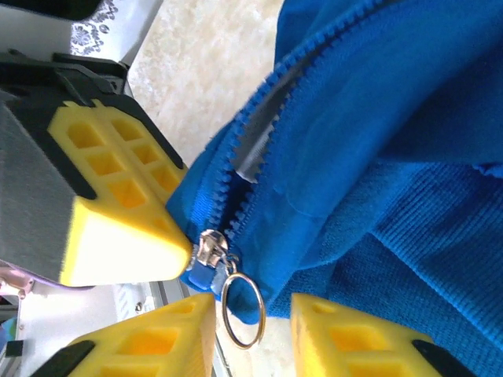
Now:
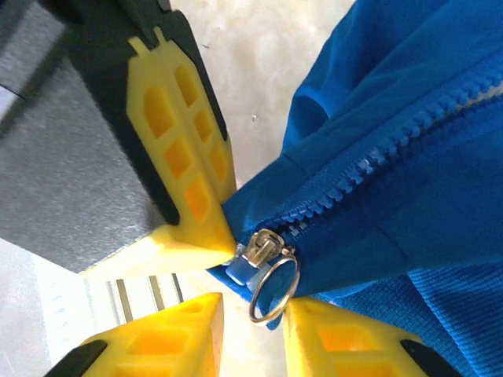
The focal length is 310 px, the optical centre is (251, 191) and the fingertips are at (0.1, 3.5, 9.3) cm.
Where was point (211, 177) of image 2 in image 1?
[153, 186]
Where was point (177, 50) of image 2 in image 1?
[117, 111]
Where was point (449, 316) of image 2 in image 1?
[440, 281]
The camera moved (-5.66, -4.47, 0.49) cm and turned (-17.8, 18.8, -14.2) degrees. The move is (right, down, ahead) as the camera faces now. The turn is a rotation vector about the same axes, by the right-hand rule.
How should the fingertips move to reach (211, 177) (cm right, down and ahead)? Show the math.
Match in image 1: (153, 186)
Lens distortion: small
Without the rotation = (153, 186) rotated by (17.8, -18.8, 14.2) degrees = (29, 29)
Parallax in x = 29 - 211 = -182 px
Pixels from centre = 29 - 251 = -222 px
Depth = (focal length · move right - pixels from centre · move ahead) / parallax = (310 · (-5.66) - (-222) · 0.49) / (-182) = (-1754.6 - (-108.78)) / (-182) = -1645.82 / (-182) = 9.0 cm
Right of the camera = (x - centre x) · depth / focal length = (211 - 251) · 9.0 / 310 = -1.2 cm
Down from the camera = (y - centre y) · depth / focal length = (177 - 191) · 9.0 / 310 = -0.4 cm
Offset = (right, down, depth) - fingertips = (-1.2, -0.4, 9.0) - (0.1, 3.5, 9.3) = (-1.3, -3.9, -0.3) cm
Would the fingertips close on that exact spot? no
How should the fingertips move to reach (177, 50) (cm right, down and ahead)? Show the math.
Match in image 1: (117, 111)
Lens distortion: small
Without the rotation = (117, 111) rotated by (17.8, -18.8, 14.2) degrees = (-21, -107)
Parallax in x = -21 - 177 = -198 px
Pixels from centre = -21 - 251 = -272 px
Depth = (focal length · move right - pixels from centre · move ahead) / parallax = (310 · (-5.66) - (-272) · 0.49) / (-198) = (-1754.6 - (-133.28)) / (-198) = -1621.32 / (-198) = 8.2 cm
Right of the camera = (x - centre x) · depth / focal length = (177 - 251) · 8.2 / 310 = -2.0 cm
Down from the camera = (y - centre y) · depth / focal length = (50 - 191) · 8.2 / 310 = -3.7 cm
Offset = (right, down, depth) - fingertips = (-2.0, -3.7, 8.2) - (0.1, 3.5, 9.3) = (-2.1, -7.2, -1.1) cm
Would the fingertips close on that exact spot? no
